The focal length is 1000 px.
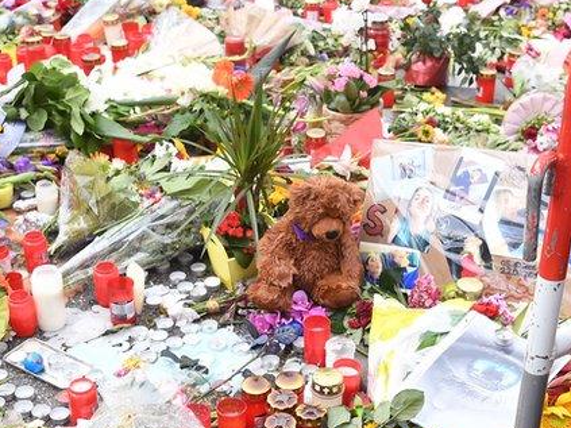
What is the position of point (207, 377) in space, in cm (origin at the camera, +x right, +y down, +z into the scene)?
(-24, 50, 309)

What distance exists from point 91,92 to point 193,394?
1.81 m

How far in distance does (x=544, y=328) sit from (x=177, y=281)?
2.01m

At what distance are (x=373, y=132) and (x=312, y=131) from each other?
10.3 inches

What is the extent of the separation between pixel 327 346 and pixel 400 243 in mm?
523

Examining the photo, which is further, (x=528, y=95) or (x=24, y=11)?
(x=24, y=11)

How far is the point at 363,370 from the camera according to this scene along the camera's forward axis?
3.06 m

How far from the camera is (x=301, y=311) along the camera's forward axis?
10.8 feet

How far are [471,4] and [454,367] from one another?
334cm

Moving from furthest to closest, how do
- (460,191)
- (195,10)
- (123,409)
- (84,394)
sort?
(195,10) > (460,191) > (84,394) > (123,409)

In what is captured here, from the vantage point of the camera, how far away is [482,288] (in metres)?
3.17

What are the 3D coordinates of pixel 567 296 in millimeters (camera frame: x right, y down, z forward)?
(875, 256, 3039)

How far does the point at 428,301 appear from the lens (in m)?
3.20

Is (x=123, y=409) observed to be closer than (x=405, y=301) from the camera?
Yes

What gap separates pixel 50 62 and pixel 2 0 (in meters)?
1.72

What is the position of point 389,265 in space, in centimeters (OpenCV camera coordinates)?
(35, 17, 334)

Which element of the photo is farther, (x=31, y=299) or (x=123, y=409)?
(x=31, y=299)

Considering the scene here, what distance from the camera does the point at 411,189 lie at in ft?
11.2

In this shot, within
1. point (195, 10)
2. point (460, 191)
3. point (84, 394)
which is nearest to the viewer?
point (84, 394)

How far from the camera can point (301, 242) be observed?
328 centimetres

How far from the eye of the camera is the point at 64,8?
5.80 meters

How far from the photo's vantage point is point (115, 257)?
11.8 ft

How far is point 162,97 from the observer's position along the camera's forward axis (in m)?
4.50
